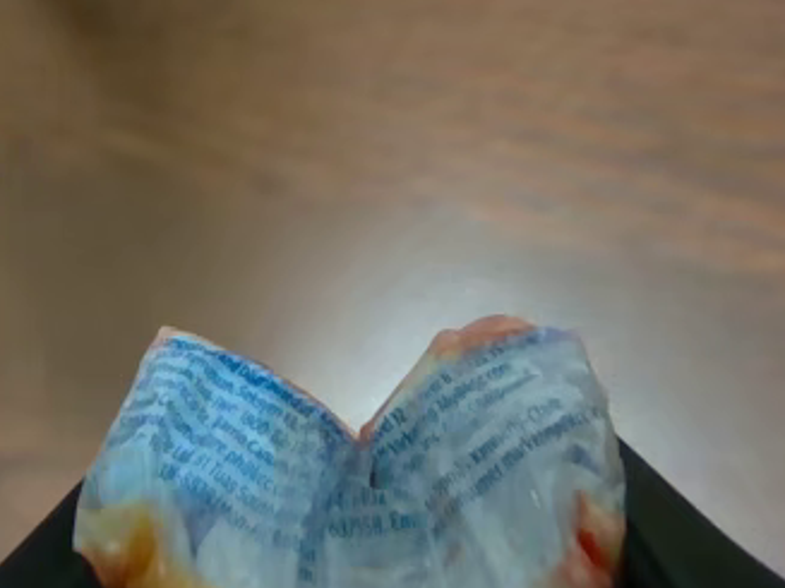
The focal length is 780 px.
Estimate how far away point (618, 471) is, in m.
0.07
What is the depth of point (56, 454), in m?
0.46
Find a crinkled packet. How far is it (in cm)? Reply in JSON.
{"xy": [262, 517], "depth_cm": 6.9}
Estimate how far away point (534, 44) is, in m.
0.34
